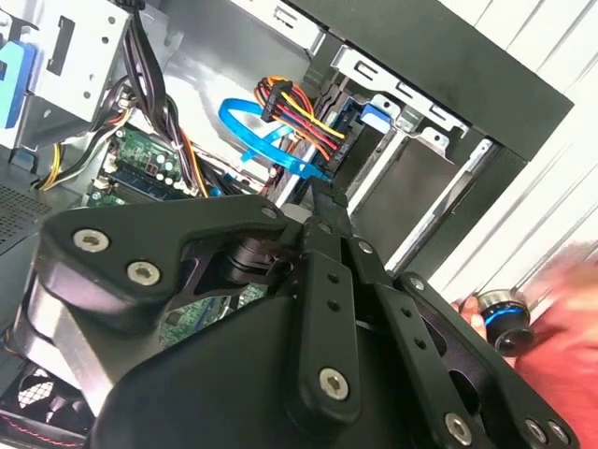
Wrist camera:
### Depth of the spot at x=427, y=202 from the viewer?
About 25.6 centimeters

### Is the camera closer to the black knob at x=506, y=317 than to the spot at x=490, y=356?
No

### Report the depth value at the spot at x=186, y=90.
About 34.8 centimeters

### Depth to the spot at x=325, y=137, please.
About 21.3 centimeters

### Range to the spot at x=364, y=72?
About 18.7 centimeters

### Give me the depth of the spot at x=294, y=27.
About 17.8 centimeters

### Taking depth into account, what's the distance between the black knob at x=506, y=317 and the spot at x=325, y=137?
About 34.4 centimeters

